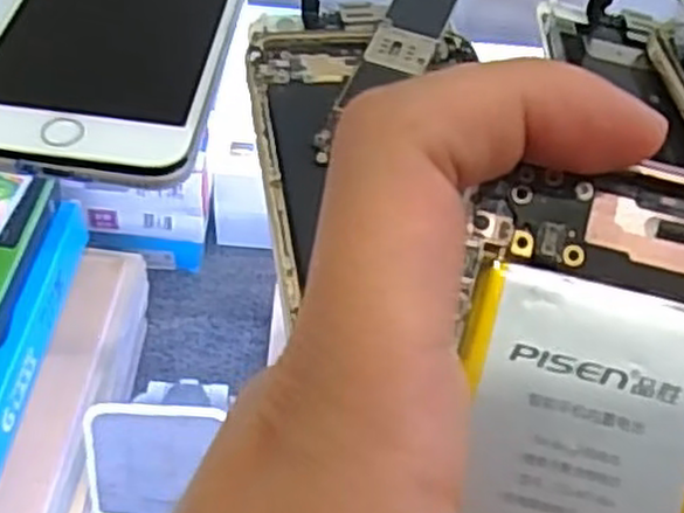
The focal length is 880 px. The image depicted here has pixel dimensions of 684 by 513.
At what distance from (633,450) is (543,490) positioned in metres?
0.01

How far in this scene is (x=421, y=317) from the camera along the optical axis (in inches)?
3.97

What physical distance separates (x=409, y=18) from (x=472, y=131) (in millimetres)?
156

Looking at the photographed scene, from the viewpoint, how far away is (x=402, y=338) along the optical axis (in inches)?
3.88

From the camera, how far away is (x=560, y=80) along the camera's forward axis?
0.11m

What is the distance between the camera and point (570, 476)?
12.3cm

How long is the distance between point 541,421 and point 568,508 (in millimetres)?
13

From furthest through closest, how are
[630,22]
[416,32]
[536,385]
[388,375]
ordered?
[630,22] → [416,32] → [536,385] → [388,375]

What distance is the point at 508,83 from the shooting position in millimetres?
107

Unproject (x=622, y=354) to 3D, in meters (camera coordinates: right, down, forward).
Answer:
(0.040, 0.014, 0.124)

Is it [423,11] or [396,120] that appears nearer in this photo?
[396,120]

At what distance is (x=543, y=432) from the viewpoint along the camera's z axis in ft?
0.41

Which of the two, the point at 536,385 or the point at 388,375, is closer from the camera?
the point at 388,375

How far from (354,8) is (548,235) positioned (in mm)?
161

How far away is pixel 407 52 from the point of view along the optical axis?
9.56 inches

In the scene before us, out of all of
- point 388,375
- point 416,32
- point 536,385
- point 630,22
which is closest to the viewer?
point 388,375

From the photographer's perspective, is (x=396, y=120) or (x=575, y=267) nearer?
(x=396, y=120)

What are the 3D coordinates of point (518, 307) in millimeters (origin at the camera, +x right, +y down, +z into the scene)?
(25, 7, 124)

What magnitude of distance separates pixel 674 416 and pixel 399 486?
51 mm

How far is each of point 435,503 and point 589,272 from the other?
0.154 feet

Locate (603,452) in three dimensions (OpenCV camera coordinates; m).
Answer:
(0.037, 0.028, 0.123)

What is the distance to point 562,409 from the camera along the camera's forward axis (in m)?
0.12

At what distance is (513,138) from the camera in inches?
4.35
